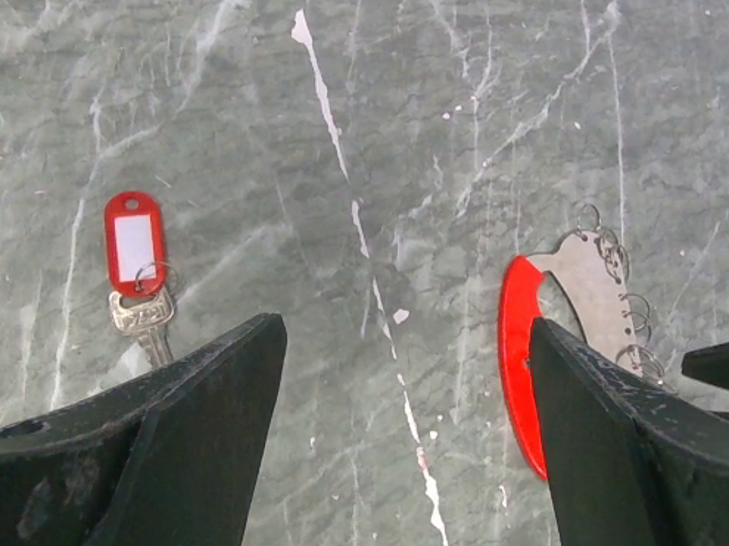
Measured from the fingertips, the red grip @ (520, 308) is 6.7 in away.
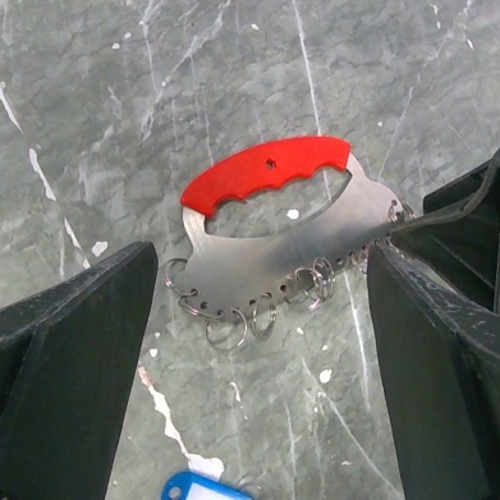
Measured from the fingertips, the red grip is 6.2 in away.
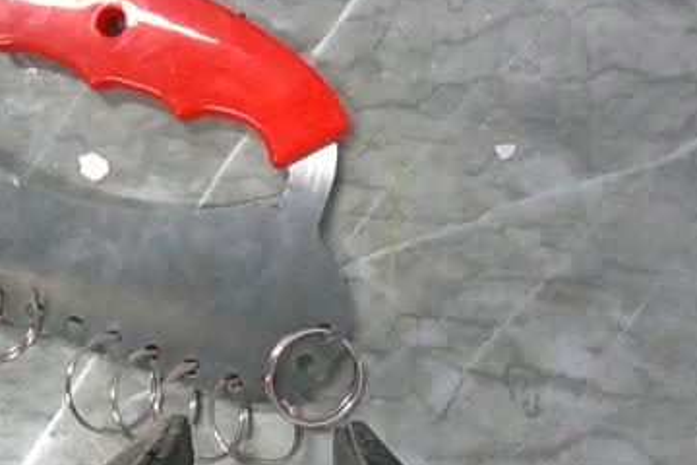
Measured from the fingertips, the red grip is 4.2 in away.
